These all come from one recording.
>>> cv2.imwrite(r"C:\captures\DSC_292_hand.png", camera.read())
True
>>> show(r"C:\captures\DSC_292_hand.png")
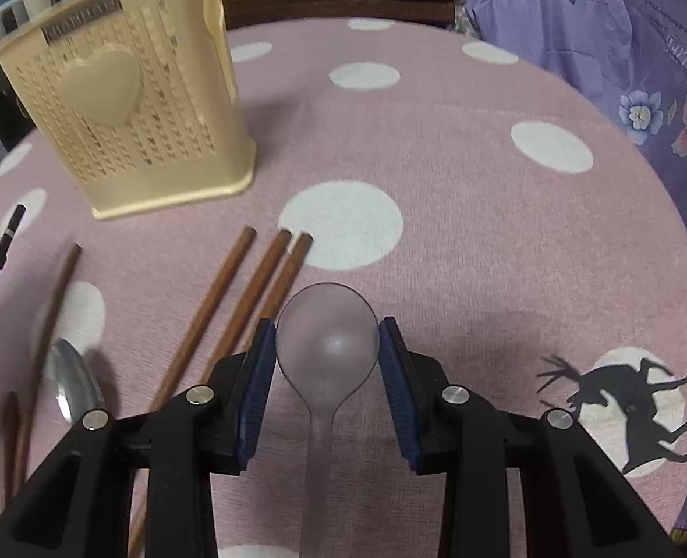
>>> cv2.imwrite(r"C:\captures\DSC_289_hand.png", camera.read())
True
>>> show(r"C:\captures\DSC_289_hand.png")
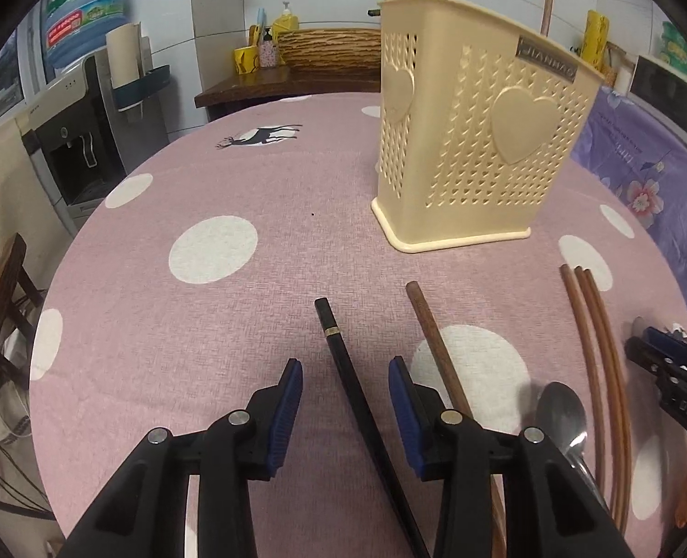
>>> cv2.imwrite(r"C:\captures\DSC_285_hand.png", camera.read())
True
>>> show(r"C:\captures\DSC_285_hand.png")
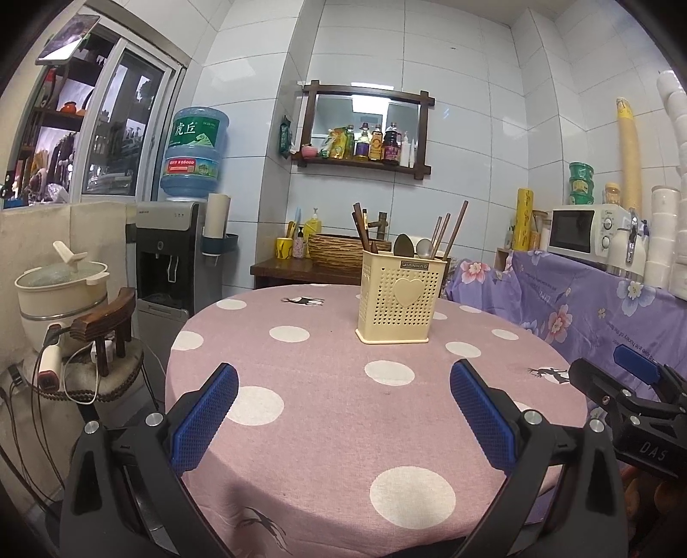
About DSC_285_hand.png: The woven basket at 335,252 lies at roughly 105.7 cm from the camera.
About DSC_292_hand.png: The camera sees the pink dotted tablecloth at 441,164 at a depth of 22.5 cm.
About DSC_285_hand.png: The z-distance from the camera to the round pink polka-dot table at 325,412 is 26.0 cm.
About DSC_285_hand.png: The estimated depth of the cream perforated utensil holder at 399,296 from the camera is 43.3 cm.
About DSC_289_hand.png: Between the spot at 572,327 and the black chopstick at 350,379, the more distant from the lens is the spot at 572,327.
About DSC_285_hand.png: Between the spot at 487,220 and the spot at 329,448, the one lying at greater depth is the spot at 487,220.
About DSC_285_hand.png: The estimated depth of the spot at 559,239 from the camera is 92.9 cm.
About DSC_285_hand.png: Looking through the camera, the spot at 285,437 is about 21.3 cm away.
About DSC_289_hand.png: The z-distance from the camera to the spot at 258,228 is 19.7 cm.
